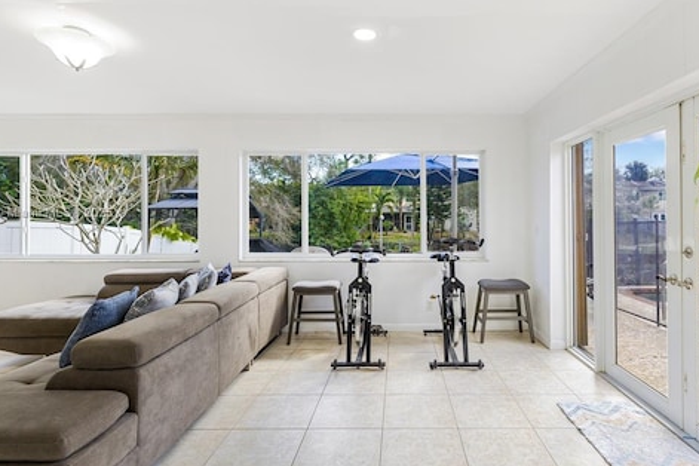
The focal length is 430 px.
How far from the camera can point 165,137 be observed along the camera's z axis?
504 centimetres

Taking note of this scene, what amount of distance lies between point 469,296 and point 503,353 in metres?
0.93

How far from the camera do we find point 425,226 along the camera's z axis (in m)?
4.97

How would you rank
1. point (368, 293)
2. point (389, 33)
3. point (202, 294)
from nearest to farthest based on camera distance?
point (389, 33) → point (202, 294) → point (368, 293)

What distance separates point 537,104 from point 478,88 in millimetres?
926

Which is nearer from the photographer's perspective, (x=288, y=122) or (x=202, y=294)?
(x=202, y=294)

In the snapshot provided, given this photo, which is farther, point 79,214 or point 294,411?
point 79,214

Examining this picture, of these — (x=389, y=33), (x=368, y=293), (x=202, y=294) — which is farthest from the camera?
(x=368, y=293)

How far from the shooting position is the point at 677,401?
2417 mm

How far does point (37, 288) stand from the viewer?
516 cm

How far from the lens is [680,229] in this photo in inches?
91.3

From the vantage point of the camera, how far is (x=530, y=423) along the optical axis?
260 cm

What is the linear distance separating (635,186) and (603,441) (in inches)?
66.7

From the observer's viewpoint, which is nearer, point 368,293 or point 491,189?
point 368,293

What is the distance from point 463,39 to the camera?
106 inches

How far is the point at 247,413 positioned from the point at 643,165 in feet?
10.4

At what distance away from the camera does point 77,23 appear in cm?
270

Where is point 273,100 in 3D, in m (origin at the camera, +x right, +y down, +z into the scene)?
(-0.73, -1.32, 4.26)

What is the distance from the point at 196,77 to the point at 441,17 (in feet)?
7.22

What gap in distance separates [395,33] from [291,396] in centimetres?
261

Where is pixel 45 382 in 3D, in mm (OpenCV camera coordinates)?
(-1614, 794, 2537)

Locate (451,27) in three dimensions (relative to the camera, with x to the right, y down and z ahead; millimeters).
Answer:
(640, -1277, 2526)

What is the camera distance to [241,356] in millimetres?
3460
